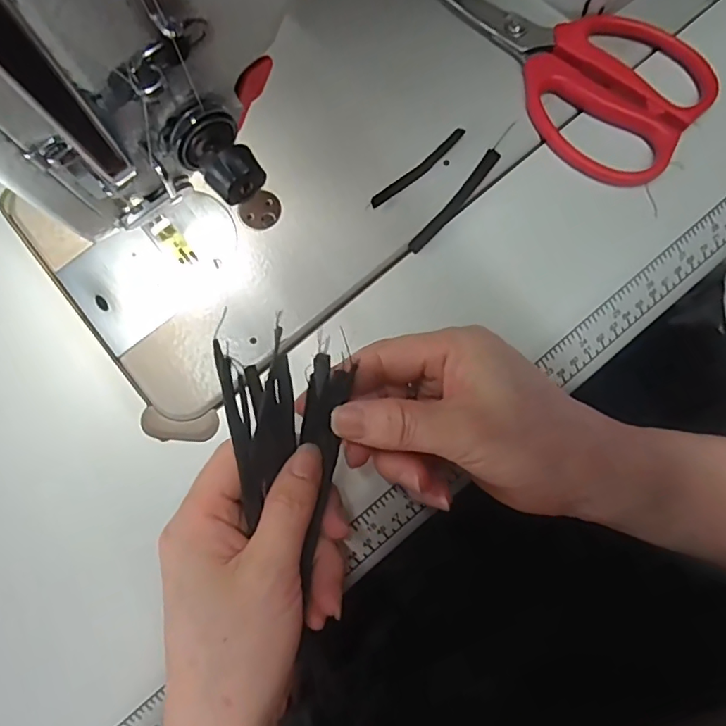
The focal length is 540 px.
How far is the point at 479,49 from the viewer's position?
0.319m

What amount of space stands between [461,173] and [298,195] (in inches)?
3.69

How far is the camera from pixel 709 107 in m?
0.307

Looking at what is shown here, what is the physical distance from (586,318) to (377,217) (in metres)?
0.128

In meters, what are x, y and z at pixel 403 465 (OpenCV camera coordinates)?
(0.017, 0.043, 0.228)

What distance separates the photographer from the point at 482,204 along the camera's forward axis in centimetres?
30.2

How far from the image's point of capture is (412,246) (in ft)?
0.987

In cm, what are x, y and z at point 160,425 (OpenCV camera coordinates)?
(-10.9, 3.3, 28.8)

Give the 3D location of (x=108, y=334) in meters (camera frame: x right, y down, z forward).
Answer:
(-0.141, -0.016, 0.297)

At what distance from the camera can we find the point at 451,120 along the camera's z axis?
31.2cm

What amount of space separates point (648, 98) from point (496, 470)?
23.7 cm

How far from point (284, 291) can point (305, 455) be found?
0.106 metres

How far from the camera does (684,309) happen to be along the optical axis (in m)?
0.963

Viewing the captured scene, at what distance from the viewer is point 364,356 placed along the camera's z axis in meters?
0.235

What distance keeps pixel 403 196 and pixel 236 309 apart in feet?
0.371

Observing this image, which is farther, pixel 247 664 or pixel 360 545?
pixel 360 545

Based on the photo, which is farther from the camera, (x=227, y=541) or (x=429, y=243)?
(x=429, y=243)

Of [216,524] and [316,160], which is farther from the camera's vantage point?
[316,160]

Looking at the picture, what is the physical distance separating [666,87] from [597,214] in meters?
0.099

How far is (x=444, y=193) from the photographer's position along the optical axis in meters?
0.304

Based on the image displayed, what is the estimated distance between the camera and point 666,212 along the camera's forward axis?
301 millimetres

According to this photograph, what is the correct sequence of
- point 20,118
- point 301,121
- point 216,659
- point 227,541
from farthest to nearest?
point 301,121
point 227,541
point 216,659
point 20,118

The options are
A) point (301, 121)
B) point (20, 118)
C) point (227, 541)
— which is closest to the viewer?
point (20, 118)
